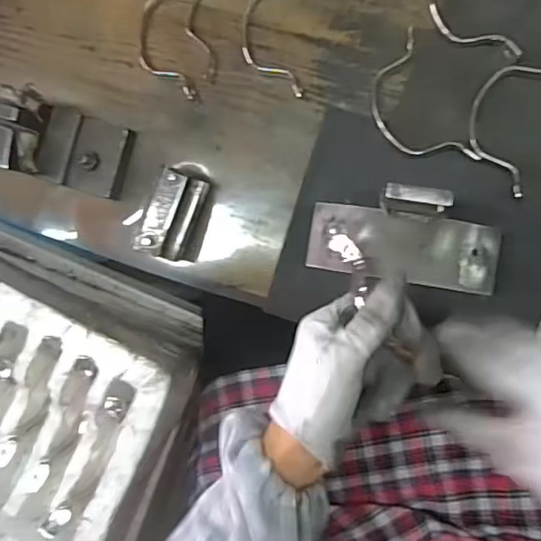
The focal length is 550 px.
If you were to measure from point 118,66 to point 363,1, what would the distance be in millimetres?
221

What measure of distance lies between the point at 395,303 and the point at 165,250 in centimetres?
19.9

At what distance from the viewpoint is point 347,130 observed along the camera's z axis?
456mm

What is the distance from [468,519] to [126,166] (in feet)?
1.349

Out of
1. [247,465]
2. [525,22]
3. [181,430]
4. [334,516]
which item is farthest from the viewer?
[181,430]

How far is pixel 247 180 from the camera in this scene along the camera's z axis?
472mm

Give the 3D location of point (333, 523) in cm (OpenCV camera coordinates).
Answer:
(5.4, 21.6, 48.0)

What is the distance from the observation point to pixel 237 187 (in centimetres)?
47.4

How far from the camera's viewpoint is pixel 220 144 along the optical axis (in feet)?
1.559

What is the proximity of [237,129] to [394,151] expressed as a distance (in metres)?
0.134

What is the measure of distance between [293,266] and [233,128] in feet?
0.425

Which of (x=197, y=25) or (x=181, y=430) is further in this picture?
(x=181, y=430)

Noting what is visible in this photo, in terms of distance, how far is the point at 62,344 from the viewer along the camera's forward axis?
0.448m

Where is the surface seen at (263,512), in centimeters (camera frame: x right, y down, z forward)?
(-0.4, 14.0, 32.5)

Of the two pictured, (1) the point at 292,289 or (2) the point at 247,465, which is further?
(1) the point at 292,289

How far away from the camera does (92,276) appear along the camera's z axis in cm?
73.0

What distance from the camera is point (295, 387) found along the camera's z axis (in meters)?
0.338

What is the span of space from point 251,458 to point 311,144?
0.256m

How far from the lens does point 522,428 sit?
0.322m

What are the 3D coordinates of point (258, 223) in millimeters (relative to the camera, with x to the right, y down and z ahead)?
(-10, -40, 472)

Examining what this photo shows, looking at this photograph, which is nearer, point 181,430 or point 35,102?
point 35,102

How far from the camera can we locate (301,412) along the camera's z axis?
0.328 meters

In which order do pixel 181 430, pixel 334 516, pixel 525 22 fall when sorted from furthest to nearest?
1. pixel 181 430
2. pixel 334 516
3. pixel 525 22
